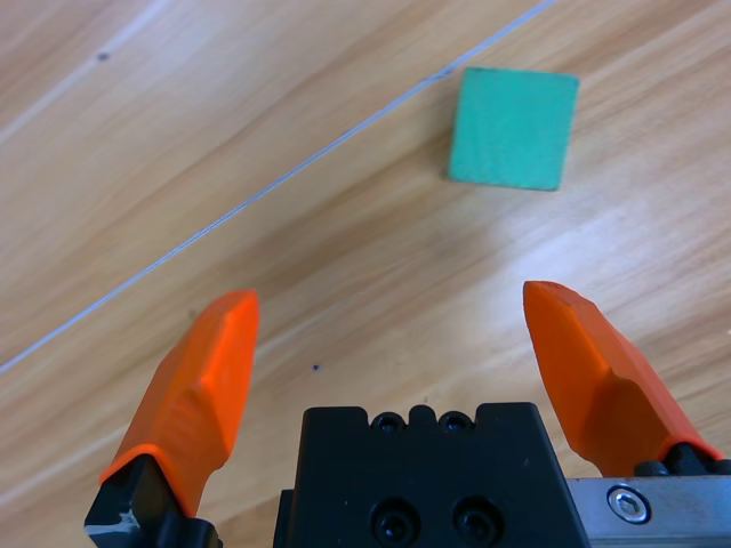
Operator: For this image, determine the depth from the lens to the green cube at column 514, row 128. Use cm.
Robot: The distance between the lens and the green cube at column 514, row 128 is 16.0 cm.
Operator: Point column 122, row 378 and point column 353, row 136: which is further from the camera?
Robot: Of point column 122, row 378 and point column 353, row 136, the one with the larger depth is point column 122, row 378.
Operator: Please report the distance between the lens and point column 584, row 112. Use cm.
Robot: Seen from the camera, point column 584, row 112 lies at a depth of 19.3 cm.
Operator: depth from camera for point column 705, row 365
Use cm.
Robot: From the viewpoint of this photo, point column 705, row 365 is 20.6 cm away.
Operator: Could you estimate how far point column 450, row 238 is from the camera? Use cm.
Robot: The camera's distance to point column 450, row 238 comes out to 21.2 cm.
